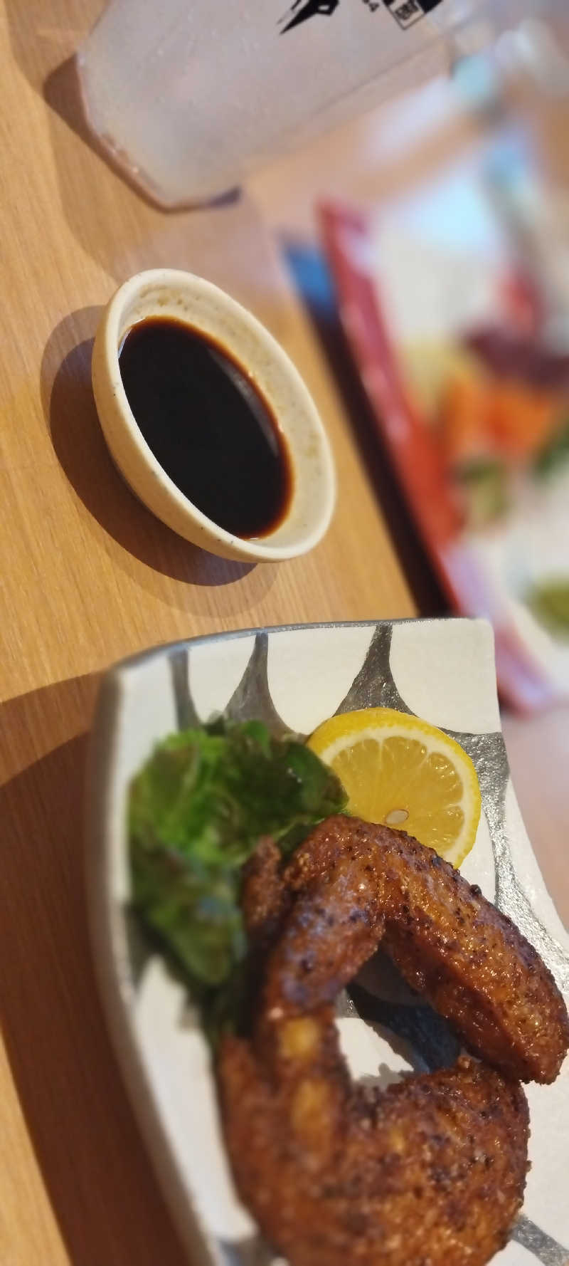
| the dark dipping sauce located at (208, 426) max extent | 6.8 centimetres. |
| the white ceramic sauce dish located at (267, 380) tip-to-tip length | 8.7 centimetres. |
